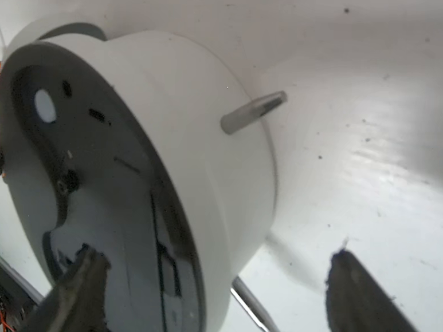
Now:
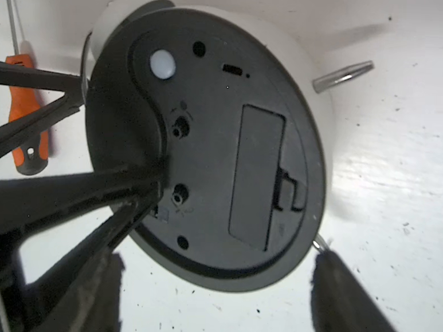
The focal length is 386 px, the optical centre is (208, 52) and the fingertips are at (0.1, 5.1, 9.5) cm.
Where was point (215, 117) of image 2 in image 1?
[95, 169]
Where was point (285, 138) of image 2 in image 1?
[155, 203]
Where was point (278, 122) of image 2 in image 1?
[145, 182]
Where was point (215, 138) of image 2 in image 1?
[100, 194]
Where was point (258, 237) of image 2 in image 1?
[156, 321]
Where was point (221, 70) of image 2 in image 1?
[88, 114]
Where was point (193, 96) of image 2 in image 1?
[74, 143]
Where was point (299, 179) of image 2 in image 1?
[175, 258]
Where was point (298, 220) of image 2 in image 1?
[182, 310]
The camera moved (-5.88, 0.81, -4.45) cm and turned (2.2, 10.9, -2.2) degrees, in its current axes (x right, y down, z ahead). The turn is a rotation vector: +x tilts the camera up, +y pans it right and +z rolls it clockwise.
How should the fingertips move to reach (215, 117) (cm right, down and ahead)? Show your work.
Same point in image 1: (95, 169)
Lens distortion: small
Without the rotation = (95, 169) rotated by (-2.2, -10.9, 2.2) degrees = (2, 189)
Shift in x = 2 - 215 = -213 px
Pixels from centre = 2 - 208 = -206 px
Depth = (focal length * move right - pixels from centre * move ahead) / shift = (386 * (-5.88) - (-206) * (-4.45)) / (-213) = (-2269.68 - 916.7) / (-213) = -3186.38 / (-213) = 15.0 cm
Right of the camera = (x - centre x) * depth / focal length = (215 - 208) * 15.0 / 386 = 0.3 cm
Down from the camera = (y - centre y) * depth / focal length = (117 - 52) * 15.0 / 386 = 2.5 cm
From the fingertips = (right, down, depth) - fingertips = (0.3, 2.5, 15.0) - (0.1, 5.1, 9.5) = (0.2, -2.6, 5.5) cm
Between the fingers? no
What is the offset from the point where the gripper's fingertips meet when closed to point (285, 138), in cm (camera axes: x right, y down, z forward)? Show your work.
Same point in image 1: (155, 203)
Lens distortion: small
Without the rotation = (155, 203) rotated by (-2.2, -10.9, 2.2) degrees = (69, 224)
Shift in x = 69 - 285 = -216 px
Pixels from centre = 69 - 208 = -139 px
Depth = (focal length * move right - pixels from centre * move ahead) / shift = (386 * (-5.88) - (-139) * (-4.45)) / (-216) = (-2269.68 - 618.55) / (-216) = -2888.23 / (-216) = 13.4 cm
Right of the camera ≈ 2.7 cm
Down from the camera ≈ 2.8 cm
From the fingertips = (right, down, depth) - fingertips = (2.7, 2.8, 13.4) - (0.1, 5.1, 9.5) = (2.6, -2.3, 3.9) cm
Between the fingers? no
